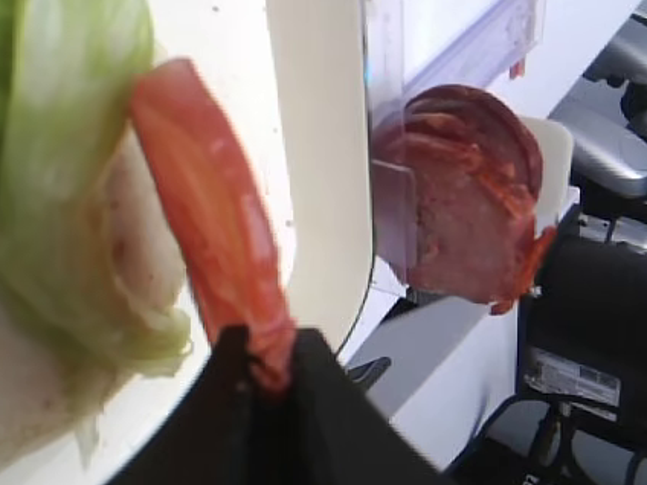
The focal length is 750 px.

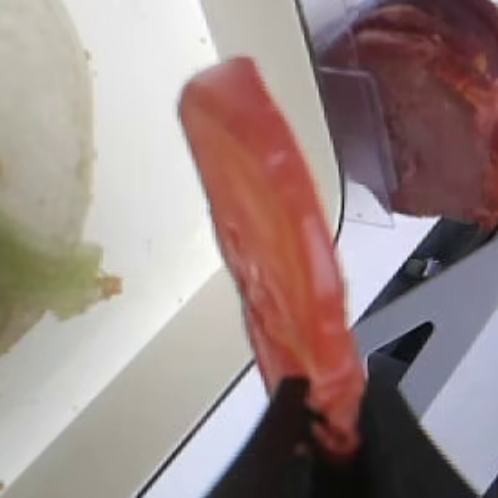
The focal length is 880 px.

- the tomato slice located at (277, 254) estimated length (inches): 2.0
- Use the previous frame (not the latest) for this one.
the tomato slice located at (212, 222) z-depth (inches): 4.2
